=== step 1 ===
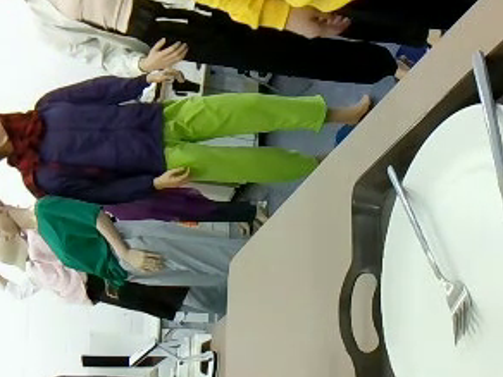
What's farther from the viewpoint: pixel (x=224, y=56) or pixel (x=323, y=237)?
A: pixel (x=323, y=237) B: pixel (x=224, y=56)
B
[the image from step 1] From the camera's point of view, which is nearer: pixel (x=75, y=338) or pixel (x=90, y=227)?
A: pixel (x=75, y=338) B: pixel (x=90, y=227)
B
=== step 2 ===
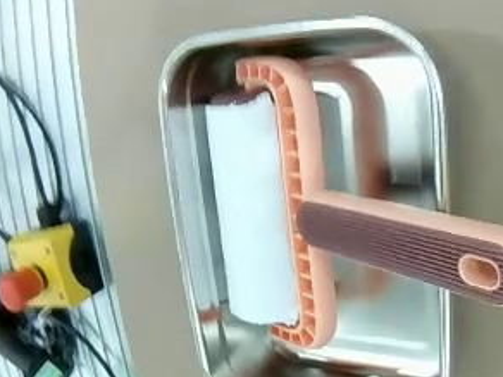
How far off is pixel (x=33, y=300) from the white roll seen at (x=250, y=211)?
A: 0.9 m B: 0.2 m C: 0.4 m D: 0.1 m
C
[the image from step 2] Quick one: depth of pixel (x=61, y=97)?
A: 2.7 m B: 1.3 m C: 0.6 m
C
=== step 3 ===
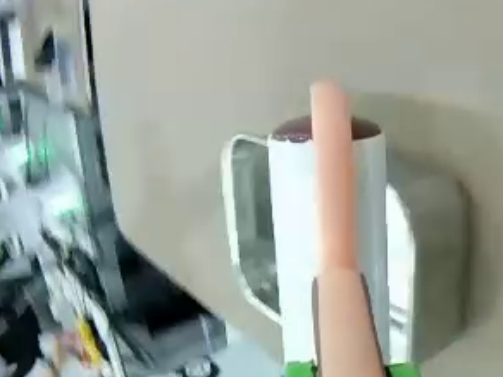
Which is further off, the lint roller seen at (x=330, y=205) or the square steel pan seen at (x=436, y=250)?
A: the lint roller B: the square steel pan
B
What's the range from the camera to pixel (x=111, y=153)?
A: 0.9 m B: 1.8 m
A
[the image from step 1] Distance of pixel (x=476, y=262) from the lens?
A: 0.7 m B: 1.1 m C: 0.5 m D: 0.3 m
C
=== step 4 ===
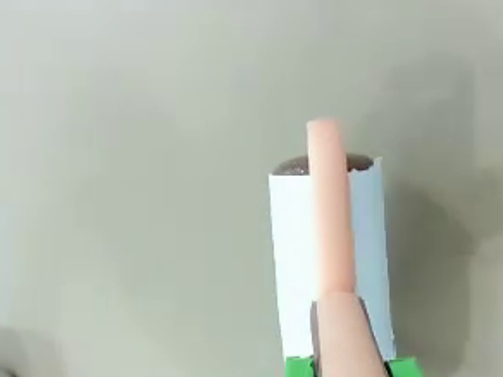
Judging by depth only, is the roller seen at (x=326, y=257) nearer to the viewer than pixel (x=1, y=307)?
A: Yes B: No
A
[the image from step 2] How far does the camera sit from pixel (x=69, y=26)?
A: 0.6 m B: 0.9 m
A
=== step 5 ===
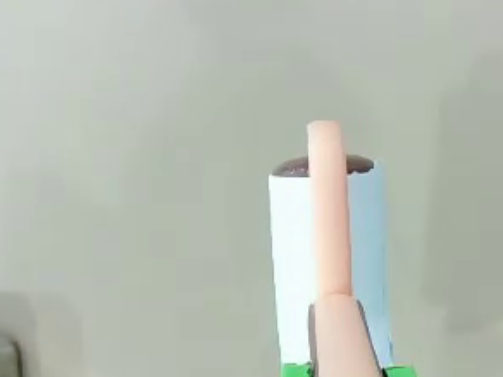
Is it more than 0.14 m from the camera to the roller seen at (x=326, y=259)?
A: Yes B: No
A
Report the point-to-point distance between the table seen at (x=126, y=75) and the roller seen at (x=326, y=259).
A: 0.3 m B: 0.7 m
A
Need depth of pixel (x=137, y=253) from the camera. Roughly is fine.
0.4 m
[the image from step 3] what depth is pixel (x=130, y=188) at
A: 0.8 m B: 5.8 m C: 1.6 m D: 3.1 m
A
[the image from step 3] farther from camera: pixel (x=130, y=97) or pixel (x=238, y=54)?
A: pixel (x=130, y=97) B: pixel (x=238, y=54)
A
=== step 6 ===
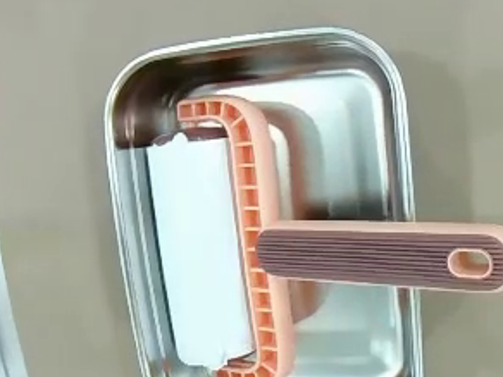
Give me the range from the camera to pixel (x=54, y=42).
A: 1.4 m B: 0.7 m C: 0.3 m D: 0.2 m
C
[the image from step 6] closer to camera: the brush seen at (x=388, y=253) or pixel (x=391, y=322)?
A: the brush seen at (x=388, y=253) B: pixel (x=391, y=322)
A
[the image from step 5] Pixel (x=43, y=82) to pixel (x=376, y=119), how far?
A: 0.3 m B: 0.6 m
A
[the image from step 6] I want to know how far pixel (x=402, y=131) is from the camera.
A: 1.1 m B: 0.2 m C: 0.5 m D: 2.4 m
B
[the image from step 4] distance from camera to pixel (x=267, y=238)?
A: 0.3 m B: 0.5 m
A
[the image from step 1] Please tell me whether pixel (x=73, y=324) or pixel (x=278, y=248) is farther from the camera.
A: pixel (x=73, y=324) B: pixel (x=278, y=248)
A
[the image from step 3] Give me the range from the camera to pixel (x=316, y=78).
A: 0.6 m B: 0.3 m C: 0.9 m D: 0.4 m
D
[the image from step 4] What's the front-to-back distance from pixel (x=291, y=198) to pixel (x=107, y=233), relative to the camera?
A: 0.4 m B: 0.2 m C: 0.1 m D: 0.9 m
B
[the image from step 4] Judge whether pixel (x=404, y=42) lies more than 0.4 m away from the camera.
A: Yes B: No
B
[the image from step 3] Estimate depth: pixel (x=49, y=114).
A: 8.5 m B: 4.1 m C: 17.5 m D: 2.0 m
D
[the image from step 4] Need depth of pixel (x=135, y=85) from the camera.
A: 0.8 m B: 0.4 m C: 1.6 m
B
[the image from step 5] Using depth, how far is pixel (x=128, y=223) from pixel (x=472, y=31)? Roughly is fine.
0.3 m
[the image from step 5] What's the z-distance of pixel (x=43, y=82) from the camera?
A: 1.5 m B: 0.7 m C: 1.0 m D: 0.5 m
D
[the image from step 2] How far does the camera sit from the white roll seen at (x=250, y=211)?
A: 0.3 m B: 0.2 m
A
